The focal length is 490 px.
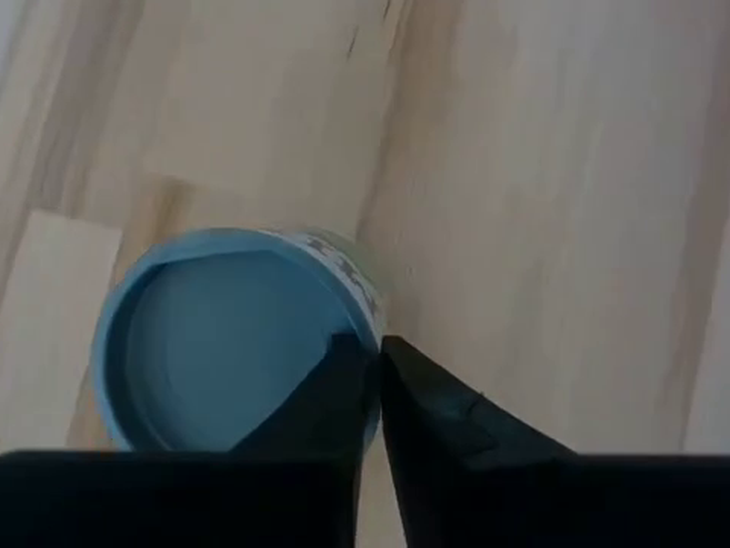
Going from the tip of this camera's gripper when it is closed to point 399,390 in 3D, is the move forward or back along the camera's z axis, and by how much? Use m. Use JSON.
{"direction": "back", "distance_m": 0.023}

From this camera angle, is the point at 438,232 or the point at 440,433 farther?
the point at 438,232

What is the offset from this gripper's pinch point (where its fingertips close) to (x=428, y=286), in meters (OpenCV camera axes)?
(0.021, -0.015, 0.088)

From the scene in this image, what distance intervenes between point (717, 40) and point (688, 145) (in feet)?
0.15

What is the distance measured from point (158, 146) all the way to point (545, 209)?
160mm

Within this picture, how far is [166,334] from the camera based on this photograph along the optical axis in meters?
0.12

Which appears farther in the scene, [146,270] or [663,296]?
[663,296]

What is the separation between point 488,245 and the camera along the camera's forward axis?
0.655 ft

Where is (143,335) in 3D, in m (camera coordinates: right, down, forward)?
(-0.054, 0.015, 0.115)

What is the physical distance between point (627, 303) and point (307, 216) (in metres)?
0.13

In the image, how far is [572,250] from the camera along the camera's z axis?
0.657ft

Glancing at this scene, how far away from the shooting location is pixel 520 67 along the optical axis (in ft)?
0.68

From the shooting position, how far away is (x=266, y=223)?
19.9 cm

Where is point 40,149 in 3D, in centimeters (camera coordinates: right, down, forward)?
(-13.8, -5.3, 20.0)

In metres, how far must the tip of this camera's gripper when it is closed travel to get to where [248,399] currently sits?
0.03

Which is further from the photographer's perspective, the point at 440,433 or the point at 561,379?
the point at 561,379

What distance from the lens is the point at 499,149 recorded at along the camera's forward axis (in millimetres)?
203

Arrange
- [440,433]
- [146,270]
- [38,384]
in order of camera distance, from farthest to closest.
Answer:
[38,384] → [146,270] → [440,433]

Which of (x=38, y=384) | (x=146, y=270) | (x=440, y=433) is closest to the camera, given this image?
(x=440, y=433)

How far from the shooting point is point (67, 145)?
200mm

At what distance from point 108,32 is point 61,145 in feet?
0.17

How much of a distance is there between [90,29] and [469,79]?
0.16 m

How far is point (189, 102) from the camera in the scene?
0.666 ft

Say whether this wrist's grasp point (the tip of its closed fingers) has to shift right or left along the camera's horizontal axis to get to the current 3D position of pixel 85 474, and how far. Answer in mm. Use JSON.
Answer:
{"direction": "left", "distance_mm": 23}

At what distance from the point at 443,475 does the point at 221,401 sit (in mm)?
67

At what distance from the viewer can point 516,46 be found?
208 mm

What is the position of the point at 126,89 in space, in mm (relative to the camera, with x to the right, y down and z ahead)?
(-101, -78, 203)
